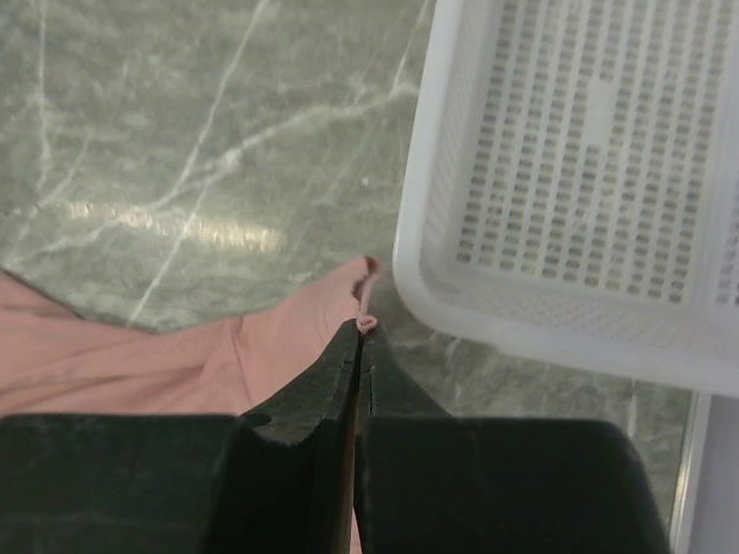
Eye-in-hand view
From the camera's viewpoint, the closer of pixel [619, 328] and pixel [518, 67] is pixel [619, 328].
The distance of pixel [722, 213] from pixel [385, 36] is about 28.1 centimetres.
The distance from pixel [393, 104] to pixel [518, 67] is 9.7 centimetres.
